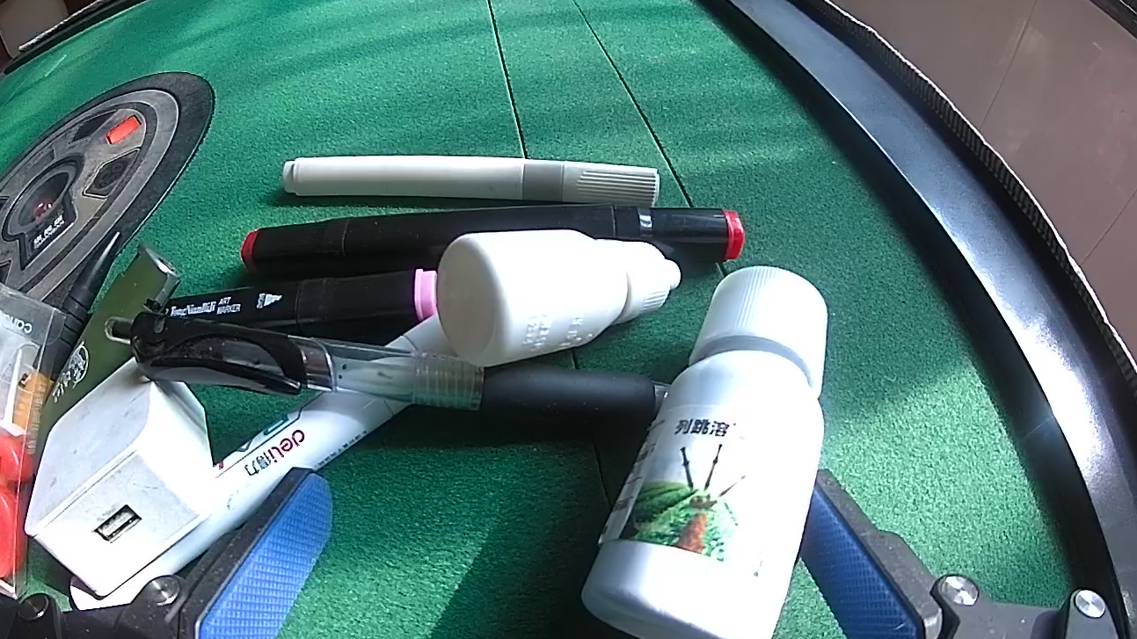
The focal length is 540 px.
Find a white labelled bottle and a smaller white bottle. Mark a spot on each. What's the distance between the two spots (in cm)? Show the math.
White labelled bottle: at (714, 479), depth ≈ 8.3 cm
Smaller white bottle: at (556, 290), depth ≈ 10.4 cm
Difference in the image plane ≈ 4.1 cm
Depth difference = 10.4 - 8.3 = 2.1 cm
Straight-line distance = sqrt(difference in the image plane^2 + depth difference^2) = sqrt(4.1^2 + 2.1^2) = 4.6 cm
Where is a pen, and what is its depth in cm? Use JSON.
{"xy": [353, 373], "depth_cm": 10.6}
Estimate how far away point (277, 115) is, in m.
0.21
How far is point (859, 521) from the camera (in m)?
0.08
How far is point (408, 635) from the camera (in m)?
0.10
